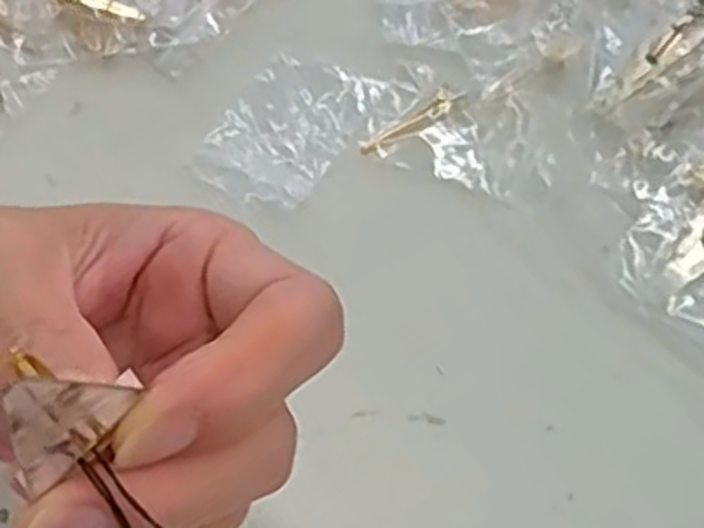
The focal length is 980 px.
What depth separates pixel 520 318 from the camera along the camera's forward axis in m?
0.334

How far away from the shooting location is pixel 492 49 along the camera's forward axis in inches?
15.24

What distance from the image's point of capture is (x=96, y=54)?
386mm

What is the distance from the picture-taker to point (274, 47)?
1.271ft

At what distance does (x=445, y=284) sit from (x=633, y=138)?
3.68 inches

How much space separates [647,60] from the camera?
37.0 cm

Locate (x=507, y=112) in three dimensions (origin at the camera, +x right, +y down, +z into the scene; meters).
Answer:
(0.058, -0.057, 0.371)

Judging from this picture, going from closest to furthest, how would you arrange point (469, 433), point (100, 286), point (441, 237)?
1. point (100, 286)
2. point (469, 433)
3. point (441, 237)

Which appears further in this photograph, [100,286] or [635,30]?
[635,30]

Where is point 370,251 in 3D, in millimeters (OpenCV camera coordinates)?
(6, -4, 341)

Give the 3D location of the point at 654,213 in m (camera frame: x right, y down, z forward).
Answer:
(0.105, -0.018, 0.345)

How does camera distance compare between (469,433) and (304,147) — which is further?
(304,147)

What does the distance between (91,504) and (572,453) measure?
0.637 ft

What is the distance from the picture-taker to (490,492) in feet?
1.004

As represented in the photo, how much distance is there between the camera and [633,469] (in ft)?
1.015

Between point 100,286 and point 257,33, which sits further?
point 257,33

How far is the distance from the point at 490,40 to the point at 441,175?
0.066 m

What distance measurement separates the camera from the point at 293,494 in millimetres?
302

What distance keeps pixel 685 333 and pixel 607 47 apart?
0.392 ft

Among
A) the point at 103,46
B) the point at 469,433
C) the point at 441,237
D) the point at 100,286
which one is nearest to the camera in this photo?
the point at 100,286

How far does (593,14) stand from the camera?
38.6 cm

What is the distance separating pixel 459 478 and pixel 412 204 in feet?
0.328

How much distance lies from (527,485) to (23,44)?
9.99 inches
